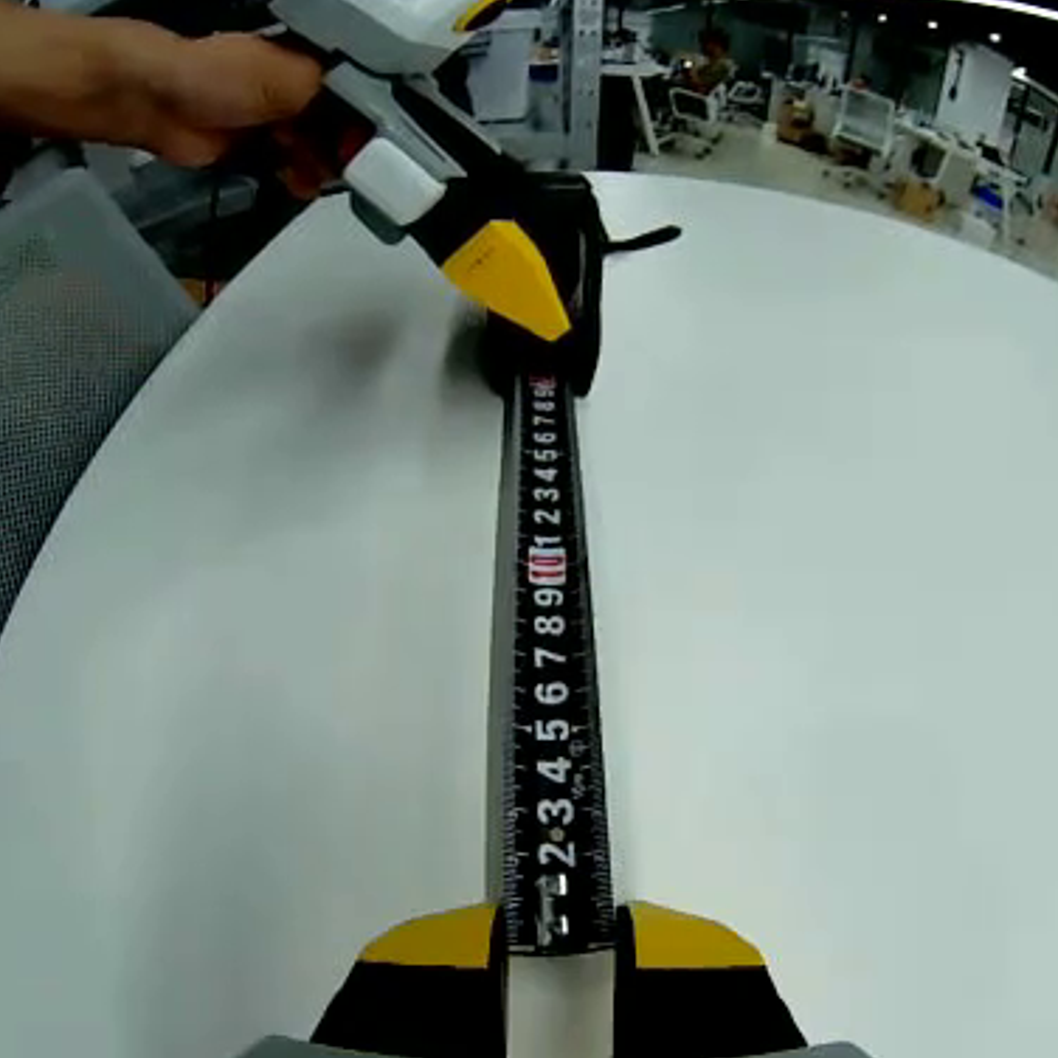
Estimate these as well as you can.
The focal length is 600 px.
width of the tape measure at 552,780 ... 21 millimeters.
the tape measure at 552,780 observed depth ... 127 millimeters.
